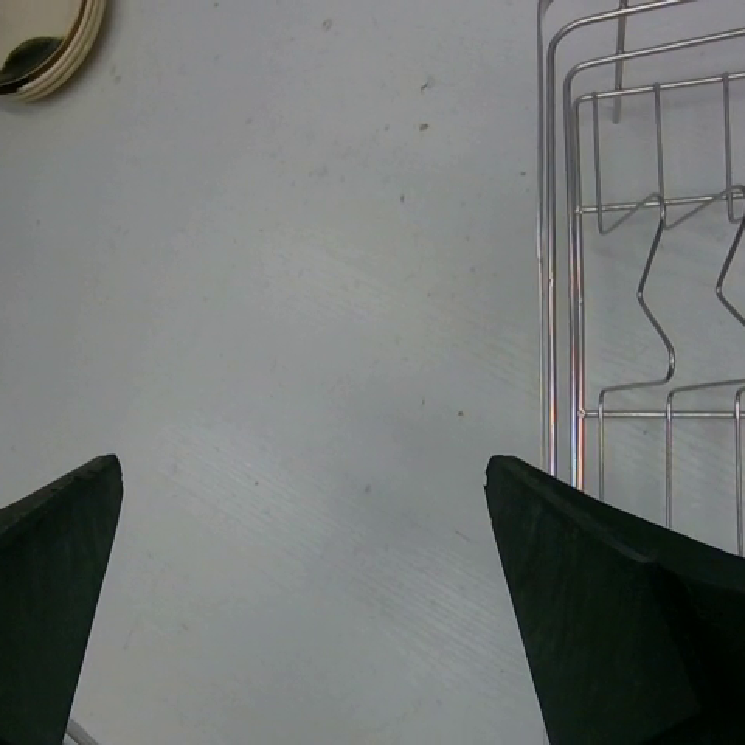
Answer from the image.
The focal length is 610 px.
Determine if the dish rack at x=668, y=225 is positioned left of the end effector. no
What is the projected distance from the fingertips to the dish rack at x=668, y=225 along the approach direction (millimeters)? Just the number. 195
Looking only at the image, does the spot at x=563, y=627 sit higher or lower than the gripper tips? lower
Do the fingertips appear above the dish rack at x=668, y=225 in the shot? no
